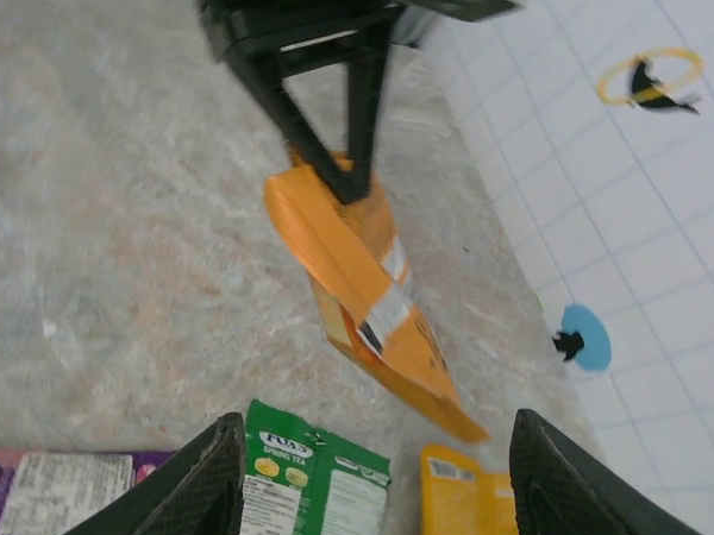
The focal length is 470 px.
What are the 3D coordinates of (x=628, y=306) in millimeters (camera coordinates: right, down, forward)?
(324, 46, 542)

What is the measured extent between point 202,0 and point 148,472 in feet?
0.893

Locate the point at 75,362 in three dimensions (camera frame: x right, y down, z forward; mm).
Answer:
(-196, 66, 328)

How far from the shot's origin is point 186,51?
1.674 feet

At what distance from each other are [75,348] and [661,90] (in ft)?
2.025

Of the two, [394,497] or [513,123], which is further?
[513,123]

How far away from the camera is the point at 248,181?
47.2 centimetres

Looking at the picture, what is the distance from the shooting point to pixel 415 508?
0.401 metres

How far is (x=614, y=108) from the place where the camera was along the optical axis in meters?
0.544

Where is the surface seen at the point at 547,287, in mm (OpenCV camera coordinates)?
(262, 27, 630)

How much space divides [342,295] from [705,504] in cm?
53.6

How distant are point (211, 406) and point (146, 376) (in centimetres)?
5.2

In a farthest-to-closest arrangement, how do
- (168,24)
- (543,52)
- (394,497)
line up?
(543,52), (168,24), (394,497)

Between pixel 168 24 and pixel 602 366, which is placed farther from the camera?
pixel 602 366

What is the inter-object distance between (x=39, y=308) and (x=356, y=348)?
9.96 inches

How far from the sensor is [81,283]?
35.3cm

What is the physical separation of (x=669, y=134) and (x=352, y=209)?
46.2cm

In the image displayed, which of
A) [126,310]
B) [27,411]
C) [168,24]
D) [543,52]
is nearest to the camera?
[27,411]

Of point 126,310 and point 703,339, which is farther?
point 703,339

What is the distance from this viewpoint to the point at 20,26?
425 millimetres

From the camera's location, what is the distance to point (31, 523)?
0.257m

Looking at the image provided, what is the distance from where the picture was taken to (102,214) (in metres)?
0.384

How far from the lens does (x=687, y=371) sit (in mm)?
494
